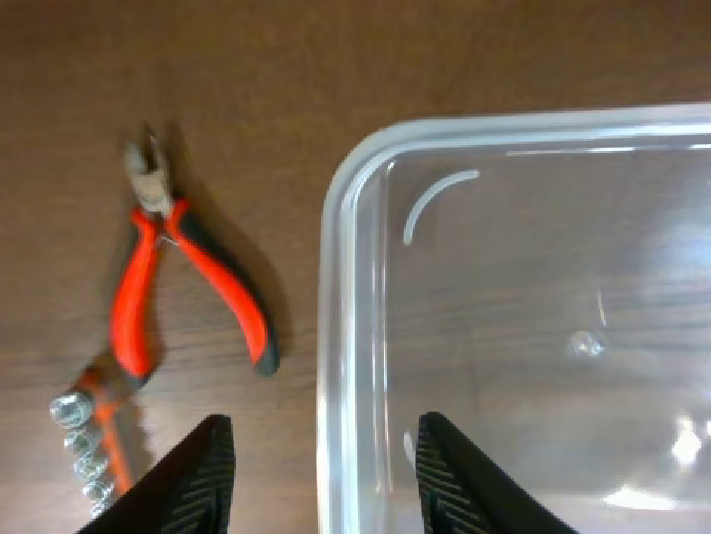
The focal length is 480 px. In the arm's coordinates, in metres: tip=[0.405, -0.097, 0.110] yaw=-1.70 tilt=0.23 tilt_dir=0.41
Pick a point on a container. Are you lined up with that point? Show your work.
Container: at (562, 246)
Going straight down, the gripper lands at: (359, 281)
Error right in the image ≈ 0.080 m
Error up in the image ≈ 0.018 m
Image right, in the arm's axes = (cos(yaw), sin(yaw)) = (cos(-1.70), sin(-1.70)) = (-0.129, -0.992)
Image up, in the arm's axes = (-sin(yaw), cos(yaw)) = (0.992, -0.129)
Move = error right · image right + error up · image up = 0.080 · (-0.129, -0.992) + 0.018 · (0.992, -0.129) = (0.008, -0.082) m
New position = tip + move = (0.405, -0.097) + (0.008, -0.082) = (0.413, -0.179) m
Distance to move = √(0.008² + (-0.082)²) = 0.082 m
Lined up (within 0.02 m)? 0.082 ≥ 0.02, so no
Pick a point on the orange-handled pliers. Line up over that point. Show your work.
Orange-handled pliers: at (165, 220)
Going straight down, the gripper lands at: (359, 281)
Error right in the image ≈ -0.080 m
Error up in the image ≈ 0.025 m
Image right, in the arm's axes = (cos(yaw), sin(yaw)) = (cos(-1.70), sin(-1.70)) = (-0.129, -0.992)
Image up, in the arm's axes = (-sin(yaw), cos(yaw)) = (0.992, -0.129)
Move = error right · image right + error up · image up = -0.080 · (-0.129, -0.992) + 0.025 · (0.992, -0.129) = (0.035, 0.076) m
New position = tip + move = (0.405, -0.097) + (0.035, 0.076) = (0.440, -0.021) m
Distance to move = √(0.035² + 0.076²) = 0.084 m
Lined up already (within 0.02 m)? 0.084 ≥ 0.02, so no
